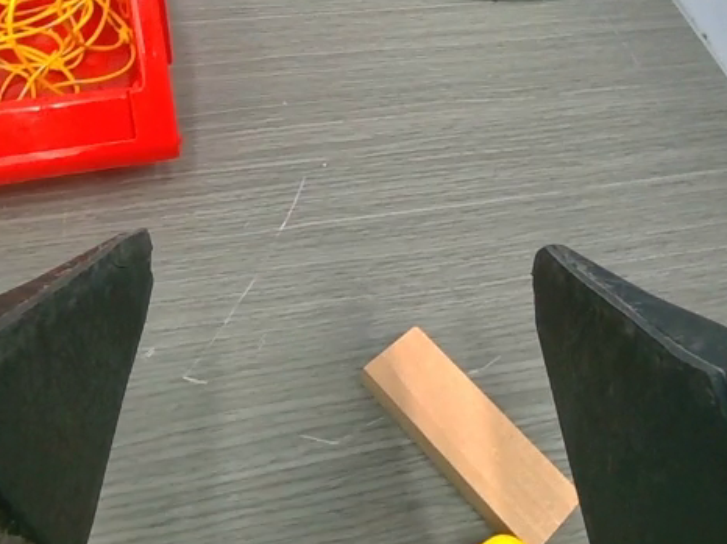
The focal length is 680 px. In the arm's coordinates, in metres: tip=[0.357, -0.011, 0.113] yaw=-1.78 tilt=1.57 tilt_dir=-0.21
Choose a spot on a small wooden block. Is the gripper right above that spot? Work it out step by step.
Small wooden block: pixel (515, 488)
Spot straight below the gripper: (319, 419)
Error right in the picture: about 0.061 m
Error up in the picture: about -0.025 m
Picture right, in the arm's axes = (cos(yaw), sin(yaw)) = (cos(-1.78), sin(-1.78)) = (-0.208, -0.978)
Picture up, in the arm's axes = (-sin(yaw), cos(yaw)) = (0.978, -0.208)
Move = error right * picture right + error up * picture up = 0.061 * (-0.208, -0.978) + (-0.025) * (0.978, -0.208) = (-0.037, -0.054) m
New position = tip + move = (0.357, -0.011) + (-0.037, -0.054) = (0.320, -0.065) m
Distance to move = sqrt((-0.037)^2 + (-0.054)^2) = 0.065 m
Lined up (within 0.02 m)? 0.065 >= 0.02, so no
